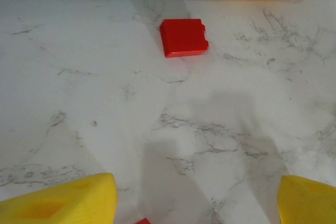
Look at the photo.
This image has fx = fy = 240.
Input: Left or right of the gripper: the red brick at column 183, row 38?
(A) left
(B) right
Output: A
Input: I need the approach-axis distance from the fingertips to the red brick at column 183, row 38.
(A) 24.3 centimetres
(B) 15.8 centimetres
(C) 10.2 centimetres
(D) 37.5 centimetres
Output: B
